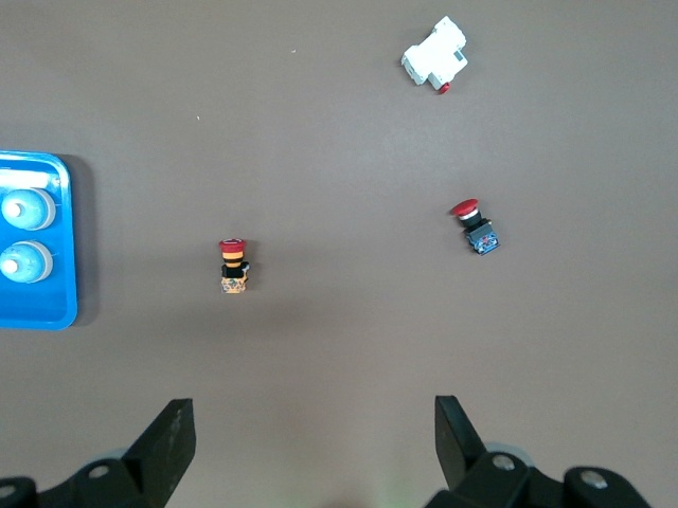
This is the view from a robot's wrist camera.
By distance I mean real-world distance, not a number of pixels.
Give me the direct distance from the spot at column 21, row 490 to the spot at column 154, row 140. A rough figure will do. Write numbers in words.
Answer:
Five hundred eighty-eight millimetres
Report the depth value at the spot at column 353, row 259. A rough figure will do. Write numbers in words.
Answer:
Six hundred twenty-seven millimetres
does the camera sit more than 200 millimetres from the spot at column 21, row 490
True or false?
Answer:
False
